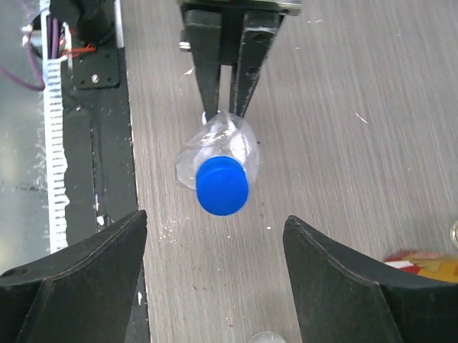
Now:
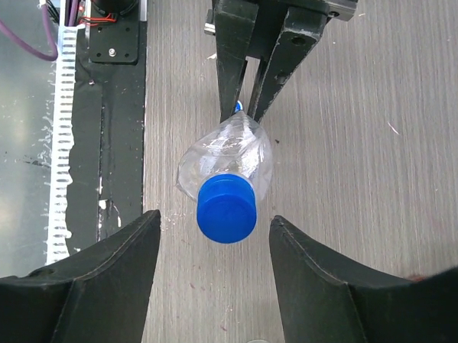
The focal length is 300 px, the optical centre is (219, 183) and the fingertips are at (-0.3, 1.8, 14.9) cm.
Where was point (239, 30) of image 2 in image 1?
[209, 37]
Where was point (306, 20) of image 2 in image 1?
[261, 18]
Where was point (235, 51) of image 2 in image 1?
[208, 57]
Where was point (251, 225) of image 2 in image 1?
[243, 196]
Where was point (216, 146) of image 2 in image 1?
[206, 140]
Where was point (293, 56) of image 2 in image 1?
[258, 52]
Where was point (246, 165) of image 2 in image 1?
[234, 147]
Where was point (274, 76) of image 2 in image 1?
[245, 73]
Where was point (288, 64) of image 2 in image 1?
[255, 60]
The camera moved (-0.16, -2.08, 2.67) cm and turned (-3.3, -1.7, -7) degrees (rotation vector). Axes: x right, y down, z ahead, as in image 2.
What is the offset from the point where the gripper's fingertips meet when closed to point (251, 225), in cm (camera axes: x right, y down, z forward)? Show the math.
In image 1: (243, 196)
Lens distortion: small
Without the rotation = (243, 196) rotated by (3.3, 1.7, 7) degrees = (251, 182)
Disparity in y = 182 − 225 = -43 px
Pixels from centre = 182 − 183 = -1 px
Depth = (focal length × move down − pixels from centre × move ahead) / disparity = (300 × (-2.08) − (-1) × 2.67) / (-43) = (-624 − (-2.67)) / (-43) = -621.33 / (-43) = 14.4 cm
Right of the camera = (x − centre x) × depth / focal length = (251 − 219) × 14.4 / 300 = 1.5 cm
Down from the camera = (y − centre y) × depth / focal length = (225 − 183) × 14.4 / 300 = 2.0 cm
Offset = (right, down, depth) − fingertips = (1.5, 2.0, 14.4) − (-0.3, 1.8, 14.9) = (1.8, 0.2, -0.5) cm
Would the fingertips close on that exact spot? yes
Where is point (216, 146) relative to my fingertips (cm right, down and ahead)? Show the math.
In image 1: (206, 140)
Lens distortion: small
Without the rotation = (206, 140) rotated by (3.3, 1.7, 7) degrees = (221, 122)
Disparity in y = 122 − 146 = -24 px
Pixels from centre = 122 − 183 = -61 px
Depth = (focal length × move down − pixels from centre × move ahead) / disparity = (300 × (-2.08) − (-61) × 2.67) / (-24) = (-624 − (-162.87)) / (-24) = -461.13 / (-24) = 19.2 cm
Right of the camera = (x − centre x) × depth / focal length = (216 − 219) × 19.2 / 300 = -0.2 cm
Down from the camera = (y − centre y) × depth / focal length = (146 − 183) × 19.2 / 300 = -2.4 cm
Offset = (right, down, depth) − fingertips = (-0.2, -2.4, 19.2) − (-0.3, 1.8, 14.9) = (0.1, -4.2, 4.3) cm
Would the fingertips close on that exact spot? no
